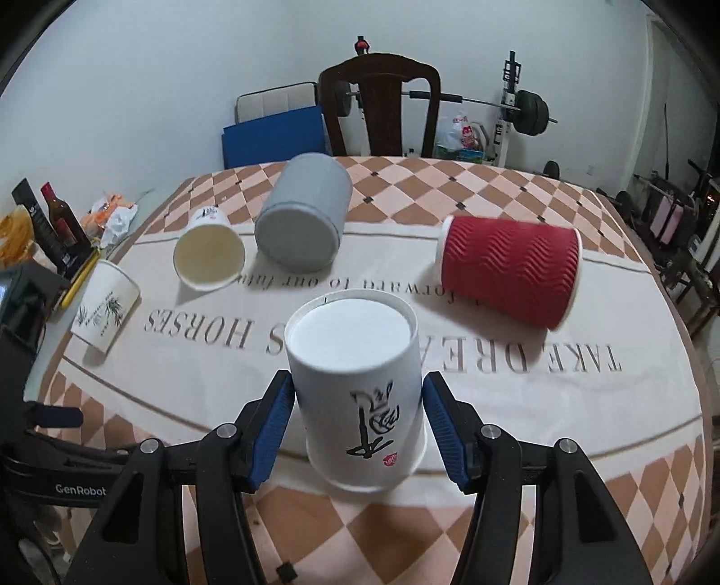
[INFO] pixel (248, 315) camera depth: 20.4 centimeters
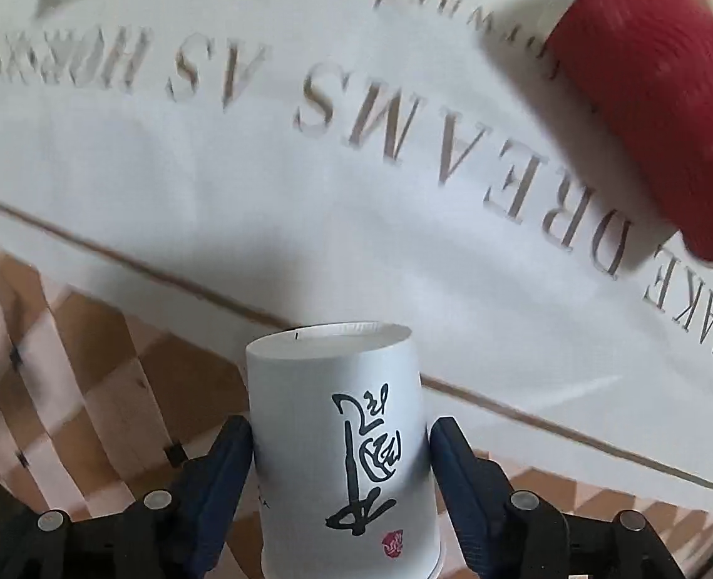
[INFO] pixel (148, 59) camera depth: 13.9 centimeters
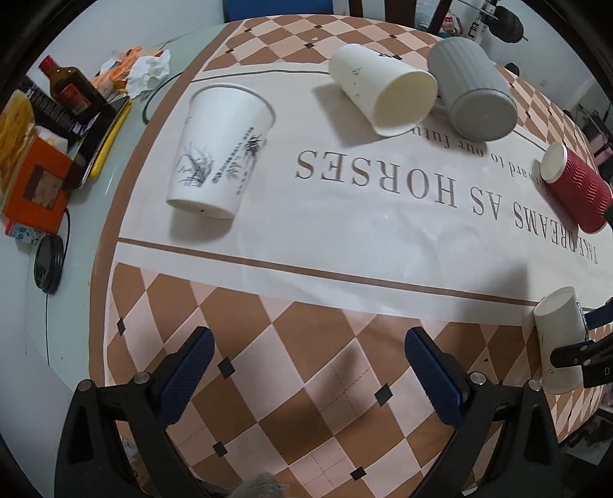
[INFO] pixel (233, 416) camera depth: 15.6 centimeters
